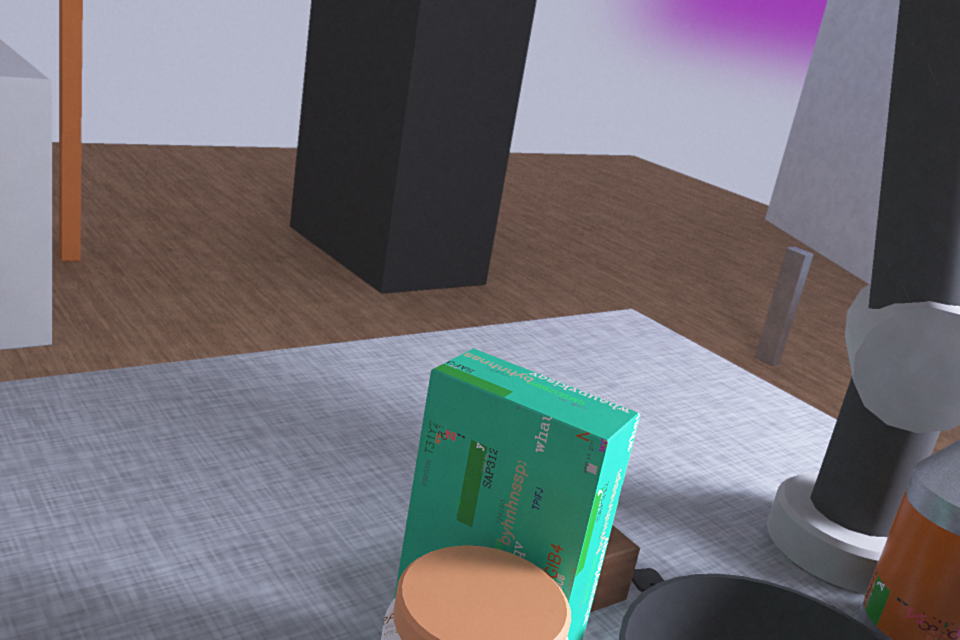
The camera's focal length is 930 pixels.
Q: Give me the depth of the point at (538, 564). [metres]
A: 0.428 m
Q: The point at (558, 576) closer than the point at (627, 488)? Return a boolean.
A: True
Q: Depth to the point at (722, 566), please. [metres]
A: 0.637 m
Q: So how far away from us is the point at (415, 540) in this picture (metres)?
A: 0.464 m
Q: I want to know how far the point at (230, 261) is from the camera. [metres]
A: 3.274 m
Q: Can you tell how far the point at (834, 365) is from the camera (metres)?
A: 3.311 m
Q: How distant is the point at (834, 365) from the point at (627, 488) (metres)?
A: 2.839 m
